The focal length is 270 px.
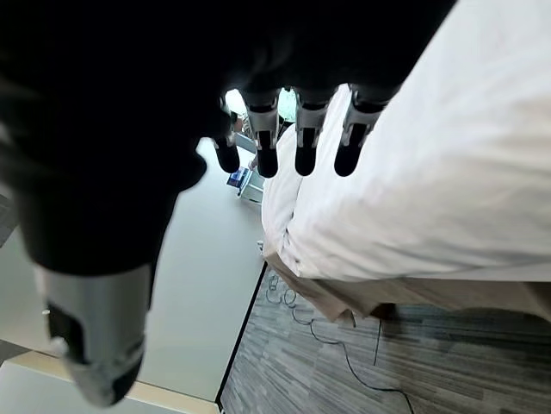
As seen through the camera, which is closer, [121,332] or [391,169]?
[121,332]

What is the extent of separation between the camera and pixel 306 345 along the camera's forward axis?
1546 millimetres

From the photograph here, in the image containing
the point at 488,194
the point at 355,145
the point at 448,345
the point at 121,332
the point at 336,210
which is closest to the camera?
the point at 121,332

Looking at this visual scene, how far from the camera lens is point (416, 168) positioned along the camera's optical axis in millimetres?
260

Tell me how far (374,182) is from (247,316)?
2.63 metres

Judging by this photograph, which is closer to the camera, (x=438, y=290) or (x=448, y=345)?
(x=438, y=290)

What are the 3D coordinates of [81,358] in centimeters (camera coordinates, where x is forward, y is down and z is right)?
(8.4, 4.3, -5.6)

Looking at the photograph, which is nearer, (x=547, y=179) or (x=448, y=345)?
(x=547, y=179)

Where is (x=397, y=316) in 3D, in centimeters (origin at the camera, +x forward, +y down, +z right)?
(101.6, 35.6, 50.2)

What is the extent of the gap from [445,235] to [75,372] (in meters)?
0.29

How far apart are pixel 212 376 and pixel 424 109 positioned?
2.67 meters

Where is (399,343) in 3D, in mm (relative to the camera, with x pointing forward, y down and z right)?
(958, 433, 480)

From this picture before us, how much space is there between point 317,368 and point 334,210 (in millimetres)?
1204

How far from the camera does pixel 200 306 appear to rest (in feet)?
8.40

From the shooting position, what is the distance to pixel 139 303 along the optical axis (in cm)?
8.5

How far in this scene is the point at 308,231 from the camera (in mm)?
513

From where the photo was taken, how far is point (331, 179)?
46.8 centimetres

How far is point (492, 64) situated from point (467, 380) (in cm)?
80.6

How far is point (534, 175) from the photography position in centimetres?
17.8

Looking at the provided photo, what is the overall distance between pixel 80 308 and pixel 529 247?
0.29 meters

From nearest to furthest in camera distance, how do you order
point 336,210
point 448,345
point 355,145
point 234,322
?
point 355,145 → point 336,210 → point 448,345 → point 234,322

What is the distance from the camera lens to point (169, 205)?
74 millimetres

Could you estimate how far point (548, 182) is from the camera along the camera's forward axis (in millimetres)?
174
